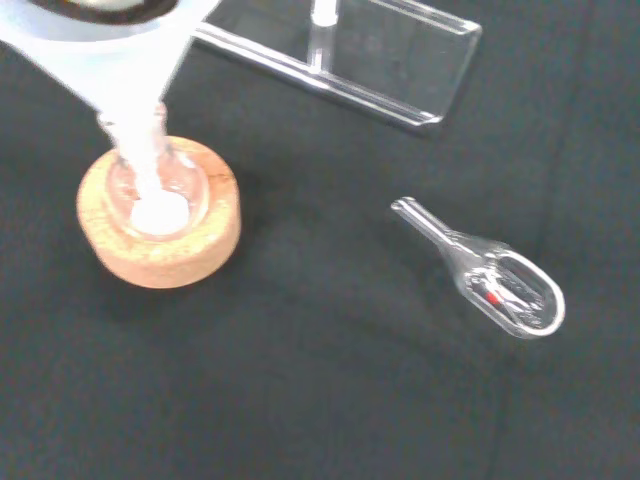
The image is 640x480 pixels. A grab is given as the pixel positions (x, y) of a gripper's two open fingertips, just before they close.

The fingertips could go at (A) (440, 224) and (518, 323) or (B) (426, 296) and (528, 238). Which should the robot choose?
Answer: B

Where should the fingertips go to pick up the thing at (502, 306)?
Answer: [[443, 314], [515, 233]]

